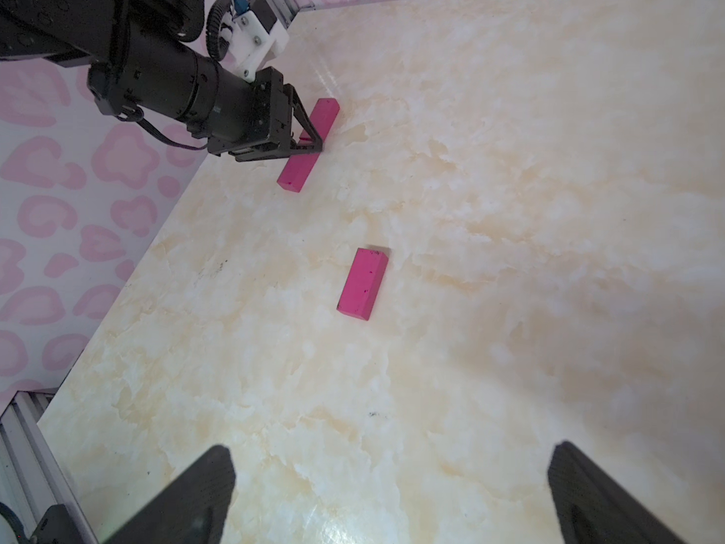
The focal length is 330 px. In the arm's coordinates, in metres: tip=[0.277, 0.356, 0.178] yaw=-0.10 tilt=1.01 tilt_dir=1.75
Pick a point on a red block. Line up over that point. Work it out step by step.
Red block: pixel (357, 299)
Going straight down, the gripper lands at: (480, 465)
Error right in the picture ≈ -0.092 m
Error up in the picture ≈ 0.122 m
Picture right, in the arm's axes = (cos(yaw), sin(yaw)) = (cos(-0.10), sin(-0.10)) = (0.995, -0.100)
Picture up, in the arm's axes = (-sin(yaw), cos(yaw)) = (0.100, 0.995)
Move = error right · picture right + error up · picture up = -0.092 · (0.995, -0.100) + 0.122 · (0.100, 0.995) = (-0.079, 0.131) m
New position = tip + move = (0.277, 0.356) + (-0.079, 0.131) = (0.198, 0.487) m
Length of the move = √((-0.079)² + 0.131²) = 0.153 m
Lined up already (within 0.02 m)? 0.153 ≥ 0.02, so no
